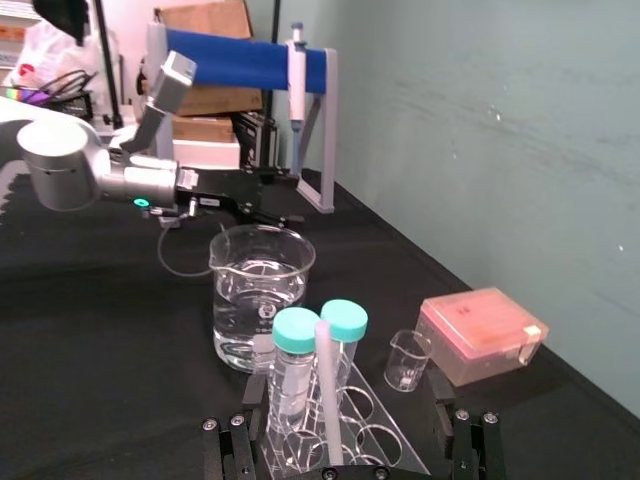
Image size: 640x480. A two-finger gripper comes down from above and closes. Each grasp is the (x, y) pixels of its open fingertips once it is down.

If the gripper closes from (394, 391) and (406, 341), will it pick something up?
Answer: Yes

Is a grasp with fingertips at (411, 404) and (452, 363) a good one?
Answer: No

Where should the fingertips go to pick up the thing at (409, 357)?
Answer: [[376, 354], [434, 377]]

